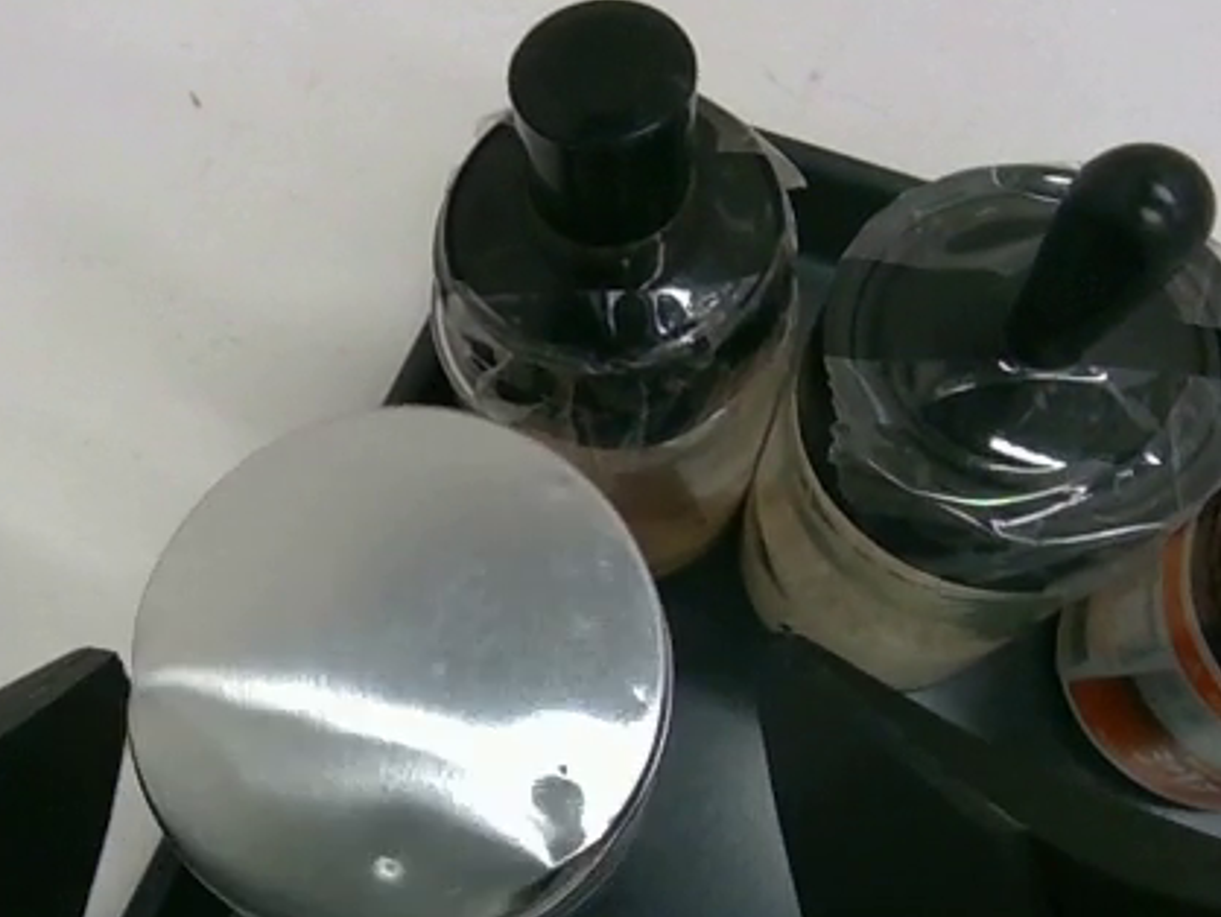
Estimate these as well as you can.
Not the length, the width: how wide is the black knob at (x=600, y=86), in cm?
Roughly 2.2 centimetres.
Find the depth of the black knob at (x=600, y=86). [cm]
The black knob at (x=600, y=86) sits about 14.7 centimetres away.
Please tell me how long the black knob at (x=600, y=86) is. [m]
0.032 metres, roughly.
